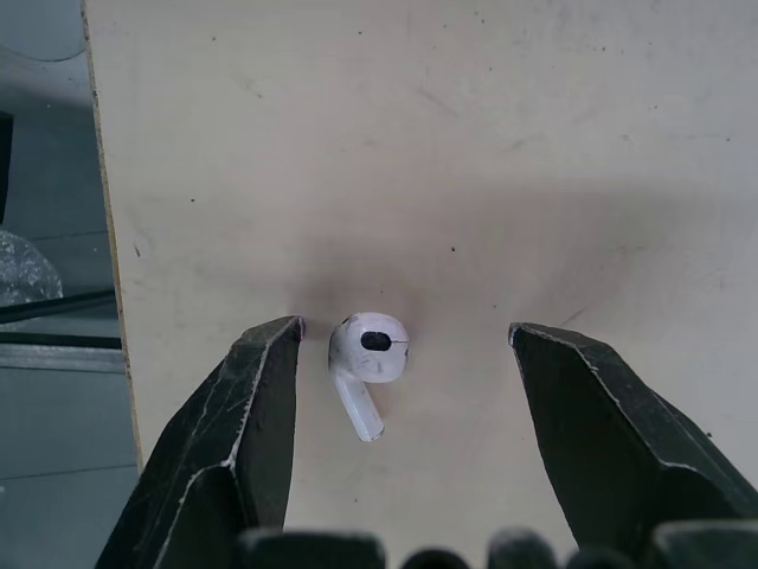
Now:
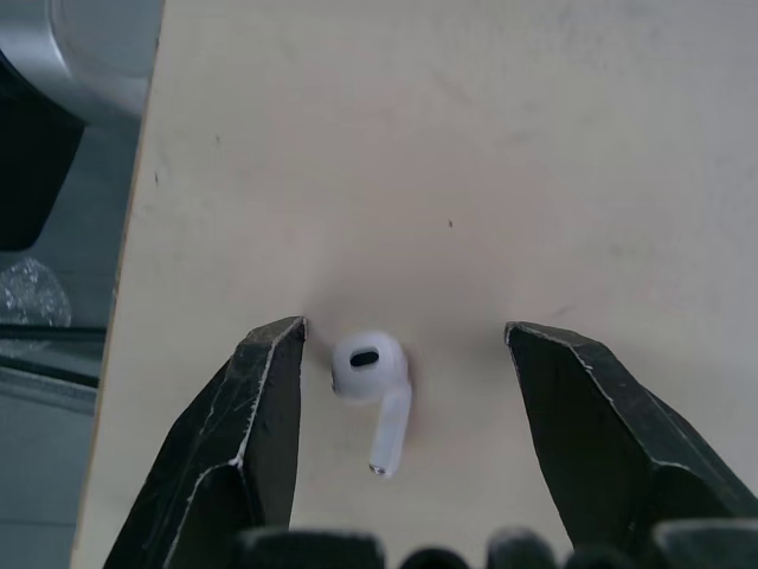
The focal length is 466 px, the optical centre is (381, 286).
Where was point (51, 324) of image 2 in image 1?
[44, 294]
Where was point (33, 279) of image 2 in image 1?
[10, 250]
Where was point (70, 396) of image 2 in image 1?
[83, 358]
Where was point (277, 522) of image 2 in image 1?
on the gripper
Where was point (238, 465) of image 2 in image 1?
on the gripper
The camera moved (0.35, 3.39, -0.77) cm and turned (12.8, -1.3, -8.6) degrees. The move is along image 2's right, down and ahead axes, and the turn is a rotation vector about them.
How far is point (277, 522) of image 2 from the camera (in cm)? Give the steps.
In image 1: it moves with the camera, so can't triangulate
Depth by eye ≈ 7.2 cm
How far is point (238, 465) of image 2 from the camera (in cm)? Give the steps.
In image 1: it moves with the camera, so can't triangulate
Depth by eye ≈ 6.0 cm
